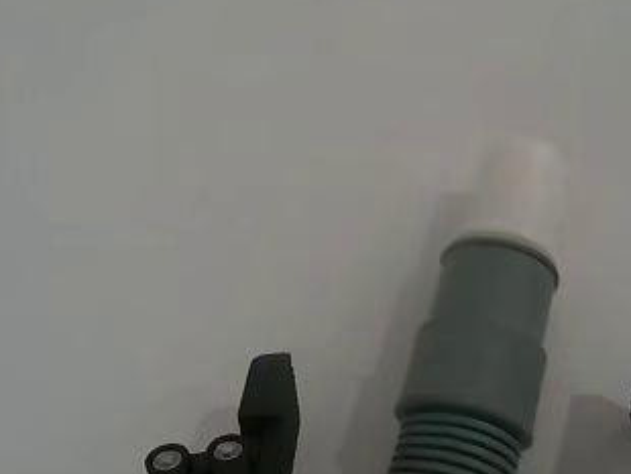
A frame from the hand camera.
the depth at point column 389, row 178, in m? 0.214 metres
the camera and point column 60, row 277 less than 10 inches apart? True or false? true
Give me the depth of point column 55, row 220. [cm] 22.7 centimetres
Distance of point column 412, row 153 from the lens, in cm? 21.6 centimetres
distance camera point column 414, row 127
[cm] 22.0 centimetres
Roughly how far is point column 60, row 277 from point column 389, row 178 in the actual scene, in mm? 88 millimetres
